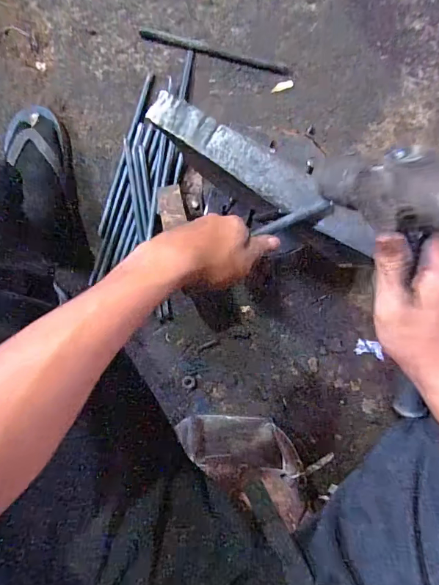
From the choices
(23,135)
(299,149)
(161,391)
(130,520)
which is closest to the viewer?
(130,520)

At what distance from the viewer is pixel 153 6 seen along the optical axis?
746 mm

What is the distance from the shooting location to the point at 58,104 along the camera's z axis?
0.739m

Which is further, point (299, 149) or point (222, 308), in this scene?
point (222, 308)

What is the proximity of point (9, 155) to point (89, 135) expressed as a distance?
5.58 inches

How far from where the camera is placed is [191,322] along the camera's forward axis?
0.788 metres

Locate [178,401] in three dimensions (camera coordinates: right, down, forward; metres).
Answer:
(-0.081, 0.212, 0.793)

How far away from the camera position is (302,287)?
0.794 m

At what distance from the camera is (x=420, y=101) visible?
798 millimetres

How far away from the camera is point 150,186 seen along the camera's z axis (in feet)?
2.434

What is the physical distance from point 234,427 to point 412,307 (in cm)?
55.9

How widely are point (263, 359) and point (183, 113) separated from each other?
0.523m

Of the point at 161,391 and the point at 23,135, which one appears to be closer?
the point at 23,135

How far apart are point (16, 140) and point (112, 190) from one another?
17.3cm

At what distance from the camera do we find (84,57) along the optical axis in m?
0.737

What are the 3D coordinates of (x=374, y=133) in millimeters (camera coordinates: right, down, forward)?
(301, -311, 796)

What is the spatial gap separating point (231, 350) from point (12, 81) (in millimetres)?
644

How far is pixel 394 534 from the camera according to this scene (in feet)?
1.178

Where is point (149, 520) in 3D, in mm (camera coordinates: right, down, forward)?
(-64, 210, 375)

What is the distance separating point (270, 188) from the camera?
0.427 metres

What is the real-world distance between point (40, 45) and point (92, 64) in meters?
0.100

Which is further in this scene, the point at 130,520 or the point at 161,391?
the point at 161,391

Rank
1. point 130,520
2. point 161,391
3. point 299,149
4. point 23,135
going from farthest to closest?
point 161,391
point 23,135
point 299,149
point 130,520
